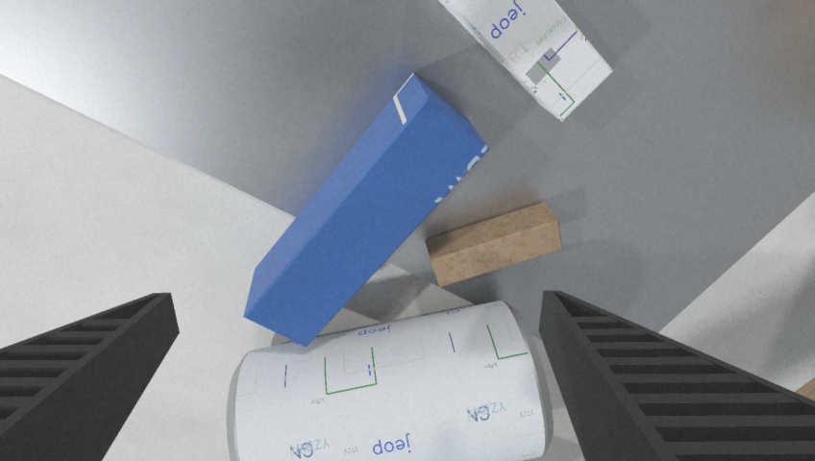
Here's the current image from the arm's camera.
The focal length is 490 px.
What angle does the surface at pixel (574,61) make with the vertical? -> 90 degrees
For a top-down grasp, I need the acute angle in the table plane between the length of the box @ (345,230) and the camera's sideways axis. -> 50 degrees
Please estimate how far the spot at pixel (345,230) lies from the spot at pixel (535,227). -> 78 mm
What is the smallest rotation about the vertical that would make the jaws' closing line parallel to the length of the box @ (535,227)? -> 16 degrees
